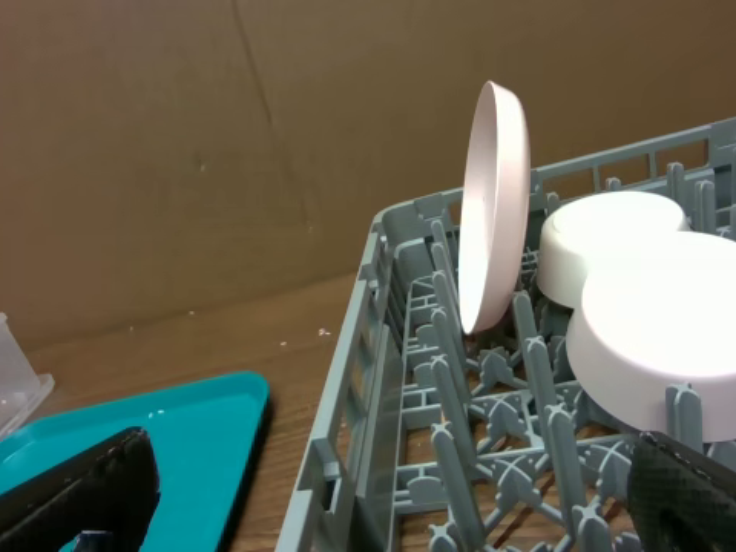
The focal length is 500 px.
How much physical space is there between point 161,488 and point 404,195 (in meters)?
0.40

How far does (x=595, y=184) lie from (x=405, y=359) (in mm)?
256

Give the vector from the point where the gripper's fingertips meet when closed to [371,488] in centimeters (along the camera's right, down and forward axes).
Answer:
(-0.2, 8.0, 17.3)

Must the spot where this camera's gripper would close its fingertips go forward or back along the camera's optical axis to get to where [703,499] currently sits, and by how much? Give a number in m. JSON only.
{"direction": "back", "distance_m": 0.024}

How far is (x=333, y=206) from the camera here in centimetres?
62.8

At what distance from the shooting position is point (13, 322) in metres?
0.75

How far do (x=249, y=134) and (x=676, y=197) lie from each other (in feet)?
1.50

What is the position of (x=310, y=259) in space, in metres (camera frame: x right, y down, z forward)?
(-0.075, -0.021, 0.664)

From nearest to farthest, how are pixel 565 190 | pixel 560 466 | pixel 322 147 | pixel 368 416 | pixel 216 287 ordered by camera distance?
pixel 560 466 < pixel 368 416 < pixel 565 190 < pixel 322 147 < pixel 216 287

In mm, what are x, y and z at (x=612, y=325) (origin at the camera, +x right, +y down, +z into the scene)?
(129, 26, 255)

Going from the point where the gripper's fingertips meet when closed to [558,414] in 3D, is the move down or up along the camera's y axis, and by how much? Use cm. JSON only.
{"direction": "down", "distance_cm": 2.4}

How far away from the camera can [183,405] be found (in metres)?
0.49

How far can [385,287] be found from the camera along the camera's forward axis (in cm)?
43.2

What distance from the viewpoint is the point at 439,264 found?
1.651 ft

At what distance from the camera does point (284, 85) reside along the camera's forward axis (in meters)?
0.57

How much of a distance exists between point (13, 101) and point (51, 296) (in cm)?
26.8

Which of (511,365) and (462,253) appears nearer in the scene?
(511,365)

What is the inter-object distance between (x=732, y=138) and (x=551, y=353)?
0.928 feet

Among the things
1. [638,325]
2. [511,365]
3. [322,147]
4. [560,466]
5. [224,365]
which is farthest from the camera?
[322,147]

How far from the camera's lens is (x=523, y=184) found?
0.937ft

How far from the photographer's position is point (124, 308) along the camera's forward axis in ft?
2.38

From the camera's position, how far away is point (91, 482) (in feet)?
0.25

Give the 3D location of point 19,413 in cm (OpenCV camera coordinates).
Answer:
(-39.0, 15.4, 57.3)

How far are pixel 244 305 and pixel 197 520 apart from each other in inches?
13.81

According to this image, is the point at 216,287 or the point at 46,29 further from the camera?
the point at 216,287

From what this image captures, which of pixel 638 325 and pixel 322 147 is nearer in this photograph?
pixel 638 325

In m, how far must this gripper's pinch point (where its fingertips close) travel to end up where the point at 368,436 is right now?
0.20
